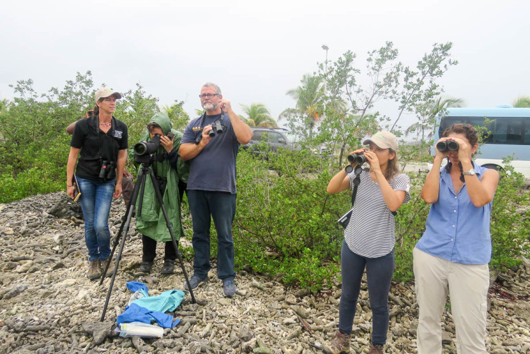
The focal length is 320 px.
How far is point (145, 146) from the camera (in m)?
2.807
